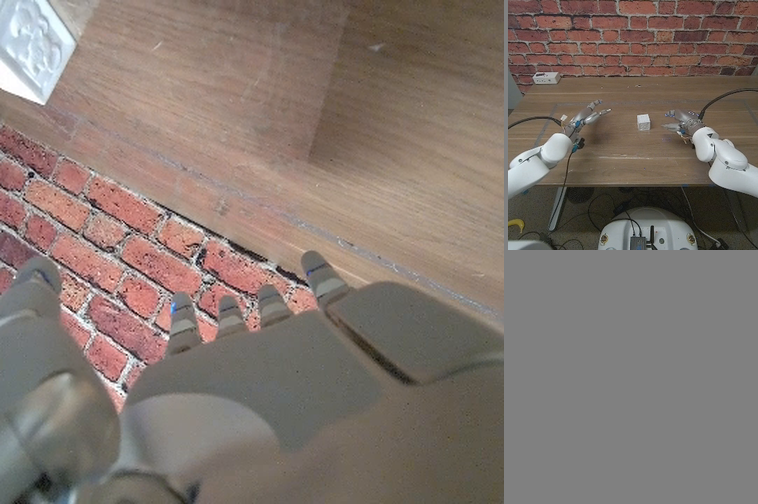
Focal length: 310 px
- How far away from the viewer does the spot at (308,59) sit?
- 15.8 centimeters
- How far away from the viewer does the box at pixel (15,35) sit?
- 18.0 centimeters
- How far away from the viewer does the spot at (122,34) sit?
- 19.1 centimeters
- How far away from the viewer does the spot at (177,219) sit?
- 62.9 centimeters
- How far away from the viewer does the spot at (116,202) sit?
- 63.0 centimeters
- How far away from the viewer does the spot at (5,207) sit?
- 62.6 centimeters
